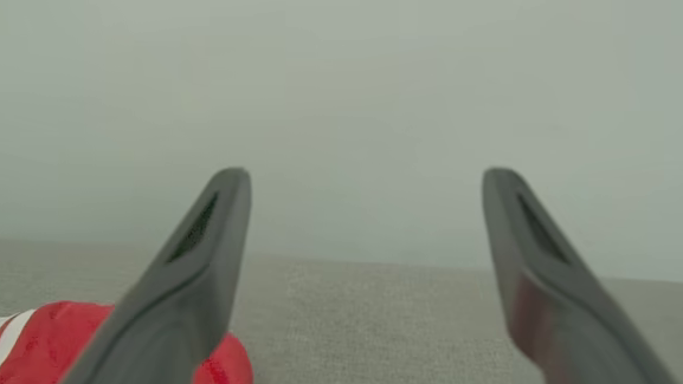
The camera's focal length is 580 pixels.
point x=427, y=197 camera range: 63.9 centimetres.
less depth (point x=590, y=149 vs point x=76, y=320): Point x=76, y=320.
true distance point x=425, y=221 to point x=270, y=105: 21.4 centimetres.
point x=427, y=197 distance from point x=113, y=83: 36.6 centimetres.
estimated depth of point x=113, y=83: 62.9 centimetres.
distance from point x=76, y=320 to point x=590, y=149: 50.1 centimetres.
viewer distance to point x=425, y=221: 65.0 centimetres.
point x=270, y=105 z-depth: 61.9 centimetres.
